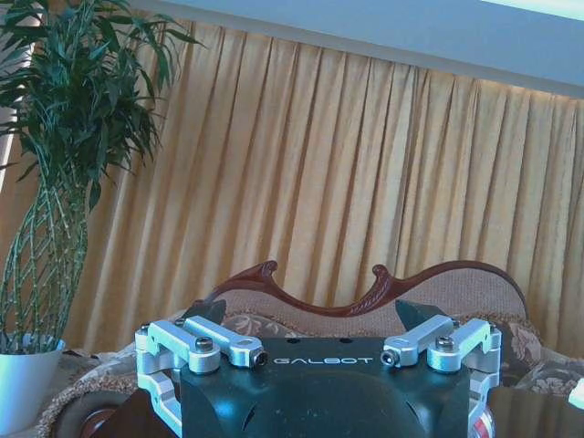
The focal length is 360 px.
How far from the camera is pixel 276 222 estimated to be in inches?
93.69

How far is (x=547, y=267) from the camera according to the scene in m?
2.435

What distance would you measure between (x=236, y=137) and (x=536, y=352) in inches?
79.03

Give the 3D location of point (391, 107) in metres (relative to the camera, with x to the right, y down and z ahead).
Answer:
(0.663, -0.784, 2.418)

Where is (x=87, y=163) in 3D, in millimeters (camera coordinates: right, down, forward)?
(-953, -276, 1656)

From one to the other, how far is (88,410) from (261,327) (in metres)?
0.757

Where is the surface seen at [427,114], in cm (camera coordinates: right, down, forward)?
(93.0, -75.1, 246.8)

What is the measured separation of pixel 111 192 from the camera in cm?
230.7

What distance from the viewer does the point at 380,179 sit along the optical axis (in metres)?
2.379

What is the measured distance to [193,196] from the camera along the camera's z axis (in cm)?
236.0

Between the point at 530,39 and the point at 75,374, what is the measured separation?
122.55 inches

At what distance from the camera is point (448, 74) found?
2.495 meters

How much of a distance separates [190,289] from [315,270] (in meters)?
0.827

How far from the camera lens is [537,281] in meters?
2.443

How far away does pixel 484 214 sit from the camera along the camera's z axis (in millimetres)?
2471

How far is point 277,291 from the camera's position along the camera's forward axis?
1.803 meters

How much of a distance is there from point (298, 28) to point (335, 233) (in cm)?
133.8

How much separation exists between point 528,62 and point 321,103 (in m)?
1.250
